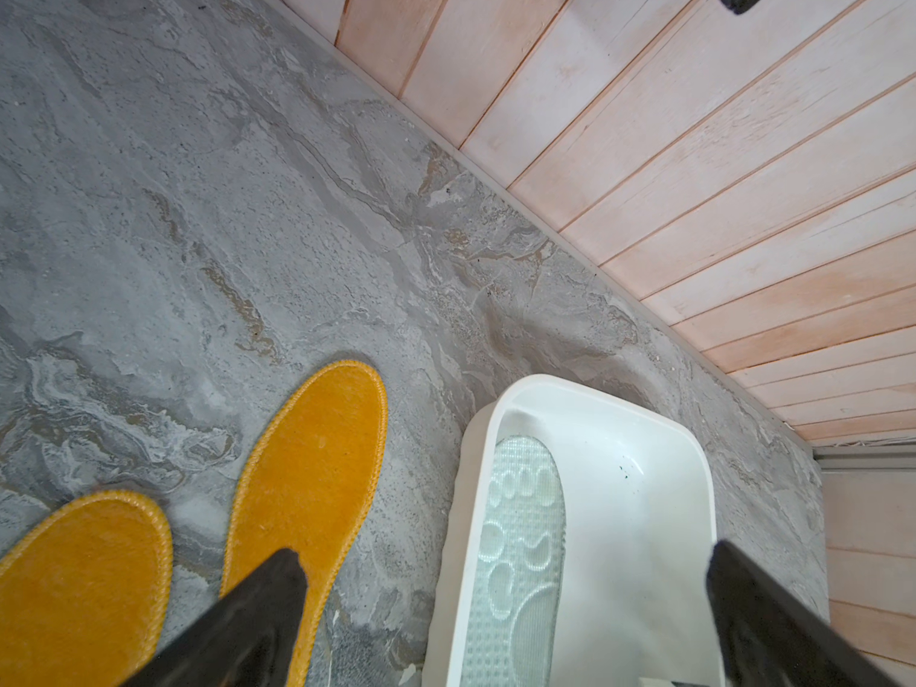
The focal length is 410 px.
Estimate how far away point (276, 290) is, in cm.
27.6
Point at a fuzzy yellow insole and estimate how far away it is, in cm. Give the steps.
Pixel: (305, 492)
Edge pixels: (236, 491), (355, 536)
Span in the image = sqrt((355 - 236)^2 + (536 - 491)^2) = 127 px
Real span ≈ 7.4 cm
Distance = focal length * real span / span in the image = 410 * 7.4 / 127 = 23.9 cm
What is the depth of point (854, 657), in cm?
6.3
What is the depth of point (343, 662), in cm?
24.8
